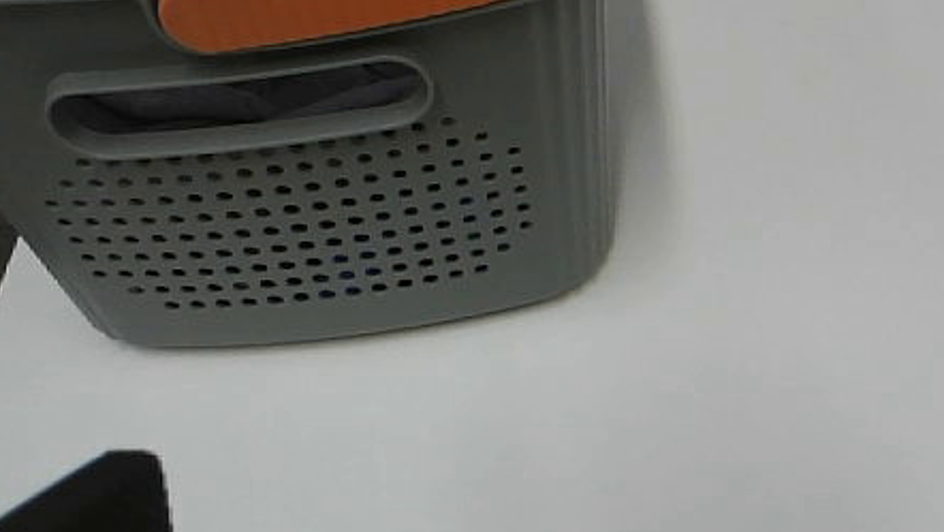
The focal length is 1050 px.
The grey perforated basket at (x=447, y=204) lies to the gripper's left.
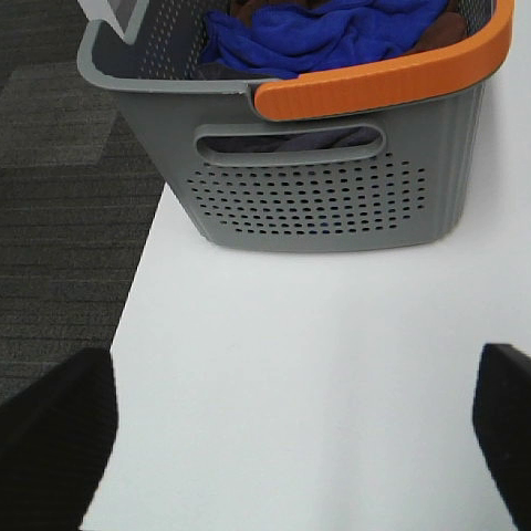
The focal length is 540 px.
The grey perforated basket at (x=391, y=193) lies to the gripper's right.
